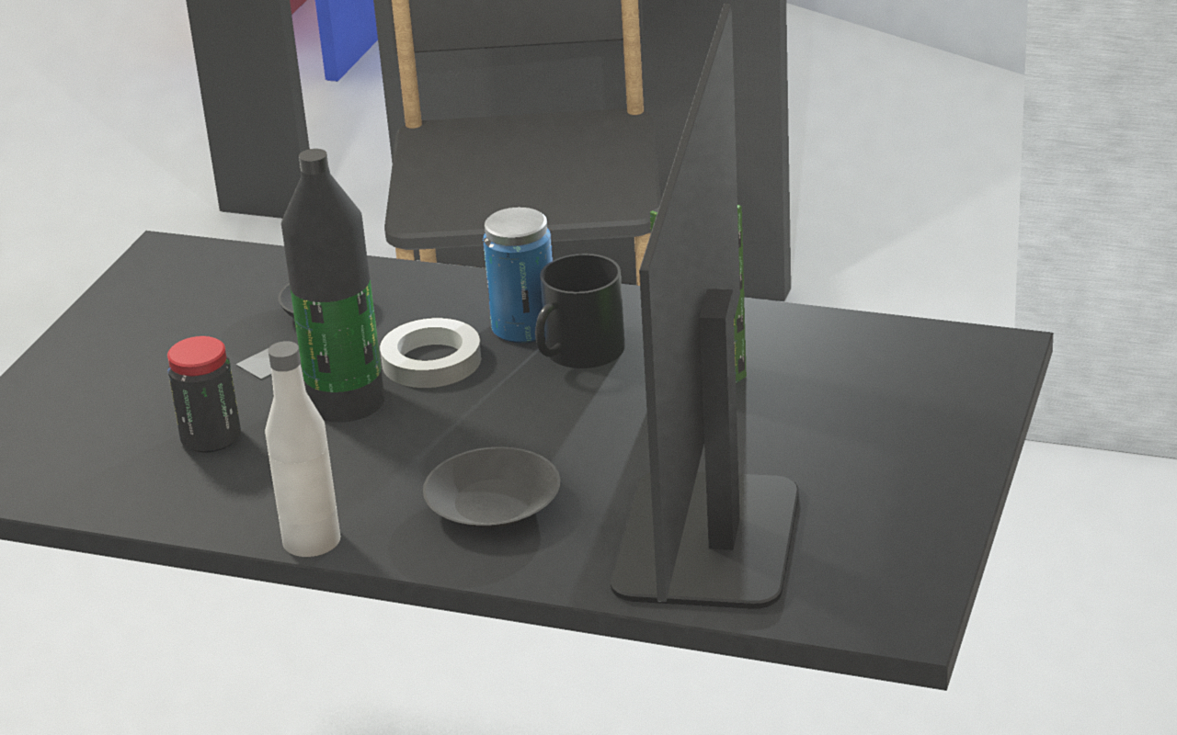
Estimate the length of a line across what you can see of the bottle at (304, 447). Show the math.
True span ≈ 5.8 cm
Endpoints: (269, 453), (326, 444)
Apparent span = √((326 − 269)² + (453 − 444)²) = 58 px
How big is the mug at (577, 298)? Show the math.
True span ≈ 13.5 cm
Endpoints: (575, 255), (581, 367)
Apparent span = √((581 − 575)² + (367 − 255)²) = 112 px
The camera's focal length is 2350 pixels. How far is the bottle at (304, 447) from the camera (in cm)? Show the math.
Distance from the camera = focal length × true span / apparent span = 2350 × 5.8 / 58 = 235.0 cm
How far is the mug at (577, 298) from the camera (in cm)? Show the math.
Distance from the camera = focal length × true span / apparent span = 2350 × 13.5 / 112 = 283.3 cm
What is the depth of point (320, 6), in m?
5.217
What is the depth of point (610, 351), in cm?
269.4
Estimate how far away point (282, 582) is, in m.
2.419
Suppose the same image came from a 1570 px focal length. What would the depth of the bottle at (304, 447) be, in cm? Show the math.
Distance from the camera = focal length × true span / apparent span = 1570 × 5.8 / 58 = 157.0 cm
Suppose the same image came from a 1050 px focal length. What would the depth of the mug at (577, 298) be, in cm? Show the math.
Distance from the camera = focal length × true span / apparent span = 1050 × 13.5 / 112 = 126.6 cm
